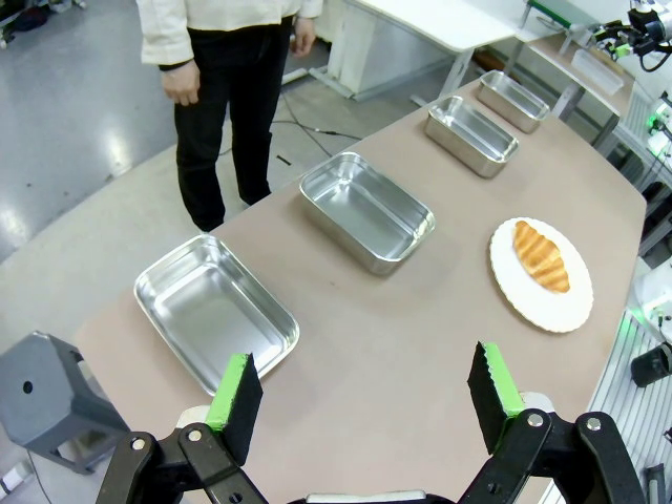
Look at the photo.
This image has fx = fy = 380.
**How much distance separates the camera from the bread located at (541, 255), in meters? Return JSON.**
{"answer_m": 0.571}

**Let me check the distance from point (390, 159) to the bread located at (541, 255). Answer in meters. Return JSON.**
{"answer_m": 0.317}

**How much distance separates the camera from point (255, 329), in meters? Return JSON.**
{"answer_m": 0.463}

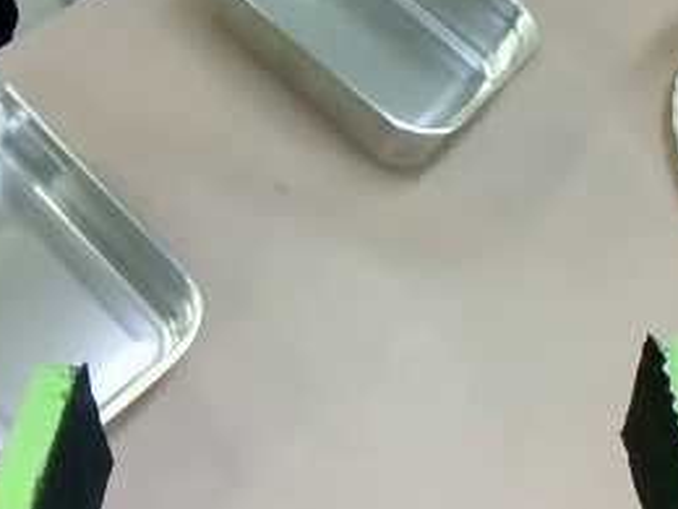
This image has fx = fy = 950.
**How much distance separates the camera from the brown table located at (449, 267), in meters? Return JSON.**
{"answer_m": 0.524}

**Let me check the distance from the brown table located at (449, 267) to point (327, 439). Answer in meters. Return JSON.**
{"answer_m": 0.121}

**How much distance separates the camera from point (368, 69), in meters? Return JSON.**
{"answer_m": 0.564}

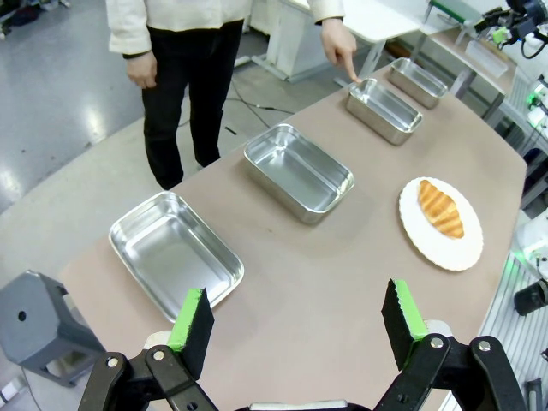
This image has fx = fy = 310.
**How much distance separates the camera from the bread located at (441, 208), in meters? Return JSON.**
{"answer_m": 0.571}

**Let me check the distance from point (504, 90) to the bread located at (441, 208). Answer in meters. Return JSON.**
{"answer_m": 1.178}

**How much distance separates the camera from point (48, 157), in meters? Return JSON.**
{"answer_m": 1.526}

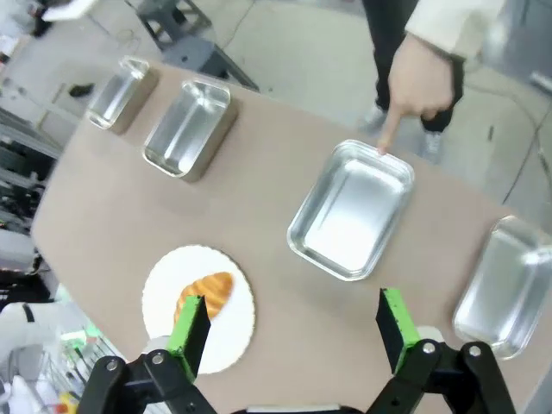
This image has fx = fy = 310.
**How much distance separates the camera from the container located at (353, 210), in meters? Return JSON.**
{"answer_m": 0.474}

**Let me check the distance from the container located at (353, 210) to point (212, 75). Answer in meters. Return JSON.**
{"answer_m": 1.136}

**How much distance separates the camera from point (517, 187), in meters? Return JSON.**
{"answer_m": 1.150}

